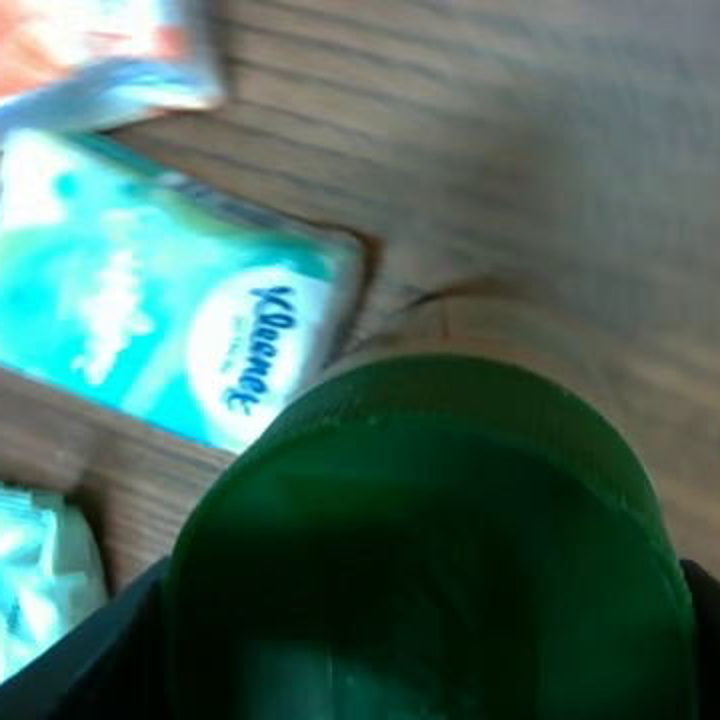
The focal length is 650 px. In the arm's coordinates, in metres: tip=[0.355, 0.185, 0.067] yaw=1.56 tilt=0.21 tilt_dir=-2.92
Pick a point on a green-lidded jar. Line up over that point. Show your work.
Green-lidded jar: pixel (423, 573)
Where the gripper would land: (461, 432)
Error right in the picture ≈ 0.000 m
Error up in the picture ≈ 0.021 m, ignoring height (the point only appears below the landing spot because of the viewpoint)
Picture right, in the arm's axes = (cos(yaw), sin(yaw)) = (cos(1.56), sin(1.56)) = (0.011, 1.000)
Picture up, in the arm's axes = (-sin(yaw), cos(yaw)) = (-1.000, 0.011)
Move = error right * picture right + error up * picture up = 0.000 * (0.011, 1.000) + 0.021 * (-1.000, 0.011) = (-0.021, 0.000) m
Goal = tip + move = (0.355, 0.185) + (-0.021, 0.000) = (0.334, 0.185) m
Length of the move = sqrt((-0.021)^2 + 0.000^2) = 0.021 m
Already lined up (within 0.02 m)? 0.021 >= 0.02, so no
